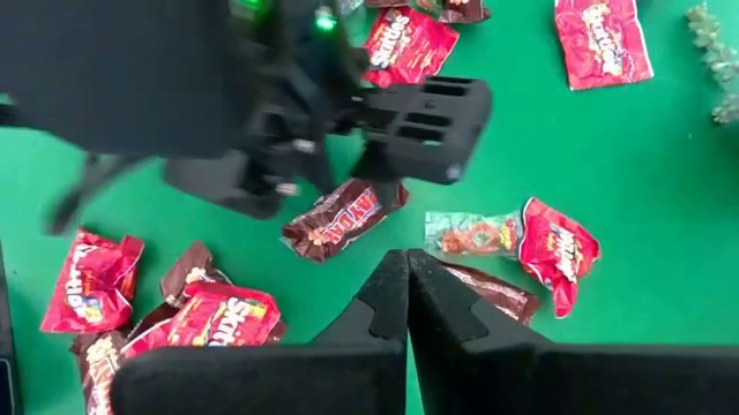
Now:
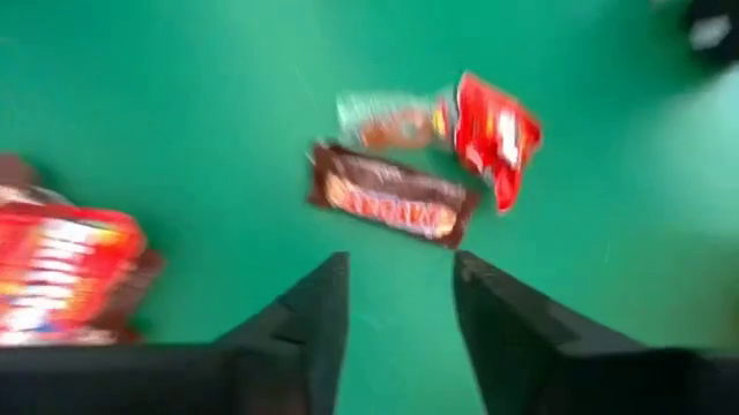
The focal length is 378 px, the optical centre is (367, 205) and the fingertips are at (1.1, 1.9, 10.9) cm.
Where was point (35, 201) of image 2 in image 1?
[213, 279]
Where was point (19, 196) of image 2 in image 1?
[205, 275]
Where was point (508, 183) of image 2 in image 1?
[565, 292]
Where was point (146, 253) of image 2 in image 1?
[277, 321]
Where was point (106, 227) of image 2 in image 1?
[256, 301]
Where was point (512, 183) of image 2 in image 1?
[568, 293]
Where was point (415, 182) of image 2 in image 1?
[483, 287]
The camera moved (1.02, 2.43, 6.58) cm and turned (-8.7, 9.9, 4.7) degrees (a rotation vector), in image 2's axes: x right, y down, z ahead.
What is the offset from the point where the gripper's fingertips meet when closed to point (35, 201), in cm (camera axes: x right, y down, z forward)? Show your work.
In image 1: (213, 279)
Lens distortion: small
Without the rotation = (213, 279) rotated by (8.7, -9.9, -4.7) degrees = (140, 240)
Shift in x = 140 - 35 = 105 px
Pixels from centre = 140 - 367 = -227 px
Depth = (focal length · move right - pixels from centre · move ahead) / shift = (378 · 1.02 - (-227) · 6.58) / 105 = (385.56 - (-1493.66)) / 105 = 1879.22 / 105 = 17.9 cm
Right of the camera ≈ -15.9 cm
Down from the camera ≈ -0.2 cm
From the fingertips = (right, down, depth) - fingertips = (-15.9, -0.2, 17.9) - (1.1, 1.9, 10.9) = (-17.0, -2.1, 7.0) cm
Is that point where the fingertips would close? no
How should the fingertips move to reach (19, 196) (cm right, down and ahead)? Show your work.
In image 1: (205, 275)
Lens distortion: small
Without the rotation = (205, 275) rotated by (8.7, -9.9, -4.7) degrees = (130, 237)
Shift in x = 130 - 19 = 111 px
Pixels from centre = 130 - 367 = -237 px
Depth = (focal length · move right - pixels from centre · move ahead) / shift = (378 · 1.02 - (-237) · 6.58) / 111 = (385.56 - (-1559.46)) / 111 = 1945.02 / 111 = 17.5 cm
Right of the camera ≈ -16.3 cm
Down from the camera ≈ -0.4 cm
From the fingertips = (right, down, depth) - fingertips = (-16.3, -0.4, 17.5) - (1.1, 1.9, 10.9) = (-17.4, -2.3, 6.6) cm
Is that point where the fingertips would close? no
